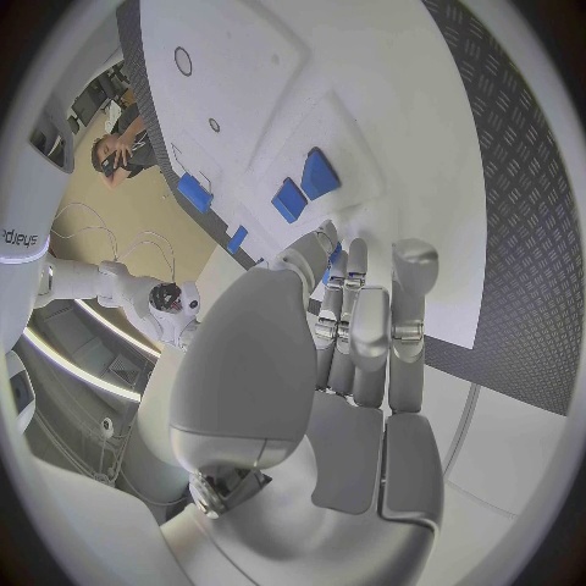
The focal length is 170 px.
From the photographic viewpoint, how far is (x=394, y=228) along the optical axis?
9.8cm

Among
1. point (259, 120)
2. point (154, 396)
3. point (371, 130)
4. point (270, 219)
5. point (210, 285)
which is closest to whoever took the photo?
point (371, 130)

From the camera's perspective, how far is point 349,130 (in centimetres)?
6.3

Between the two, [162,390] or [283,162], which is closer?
[283,162]

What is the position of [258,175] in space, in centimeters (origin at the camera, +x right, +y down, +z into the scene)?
(-3.6, -9.1, 14.2)

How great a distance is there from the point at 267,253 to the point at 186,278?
210.8cm

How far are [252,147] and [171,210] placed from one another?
7.930 ft

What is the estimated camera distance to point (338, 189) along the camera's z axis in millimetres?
93

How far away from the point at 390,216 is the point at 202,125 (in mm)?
175

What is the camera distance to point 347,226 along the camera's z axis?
0.409 feet

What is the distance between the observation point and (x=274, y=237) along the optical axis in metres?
0.233

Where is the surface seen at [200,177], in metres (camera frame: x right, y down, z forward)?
(-0.121, -0.119, 0.172)

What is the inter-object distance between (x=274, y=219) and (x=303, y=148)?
0.359ft

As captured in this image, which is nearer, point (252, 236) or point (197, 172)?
point (197, 172)

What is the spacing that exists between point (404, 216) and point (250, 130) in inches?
4.42

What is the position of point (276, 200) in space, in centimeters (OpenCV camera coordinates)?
(-1.4, -5.4, 11.2)

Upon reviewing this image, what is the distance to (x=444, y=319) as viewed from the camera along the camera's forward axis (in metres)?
0.126

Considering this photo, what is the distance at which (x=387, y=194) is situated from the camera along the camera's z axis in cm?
8.3

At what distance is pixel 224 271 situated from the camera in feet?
5.977

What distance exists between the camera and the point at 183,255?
1866 mm

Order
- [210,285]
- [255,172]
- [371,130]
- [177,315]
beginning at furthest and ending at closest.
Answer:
[210,285], [177,315], [255,172], [371,130]

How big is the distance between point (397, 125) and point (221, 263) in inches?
81.90

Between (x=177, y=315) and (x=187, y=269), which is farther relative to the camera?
(x=187, y=269)
